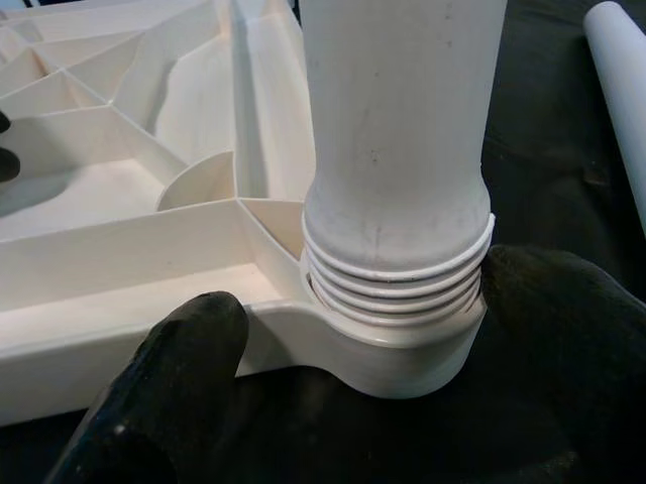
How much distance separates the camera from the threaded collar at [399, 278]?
~8.0 centimeters
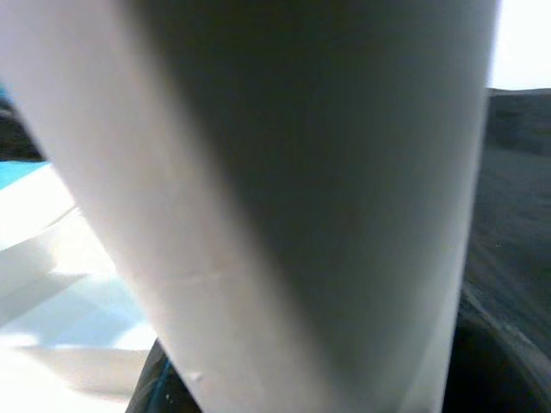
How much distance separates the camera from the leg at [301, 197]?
~4.6 centimeters
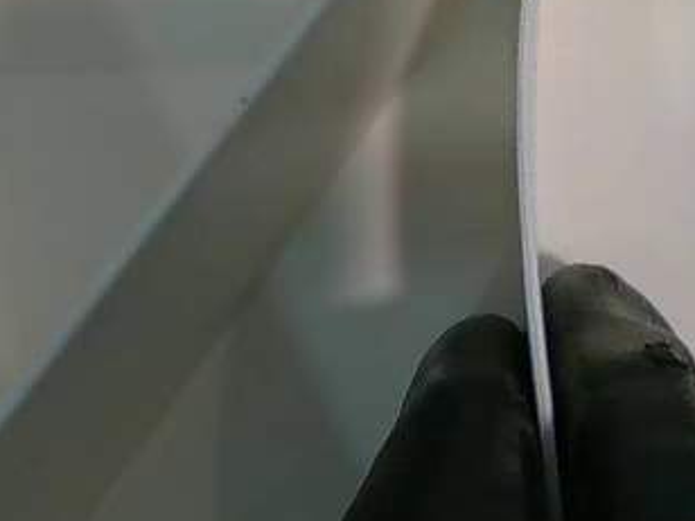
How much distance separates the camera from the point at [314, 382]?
~11.5 centimeters
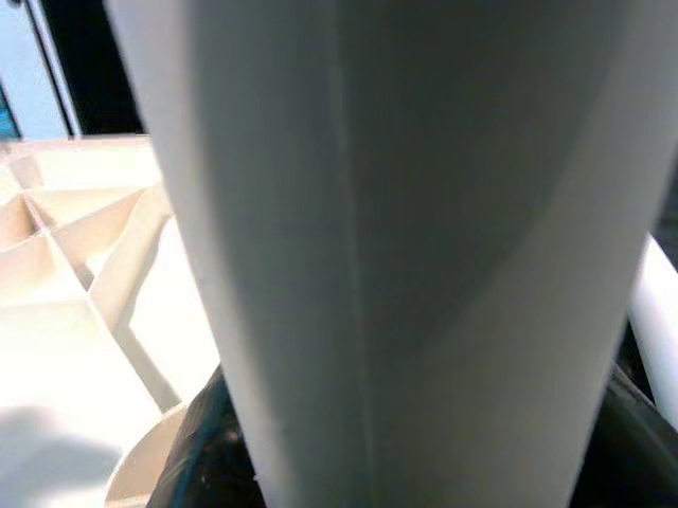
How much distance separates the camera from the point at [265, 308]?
~5.1 centimeters
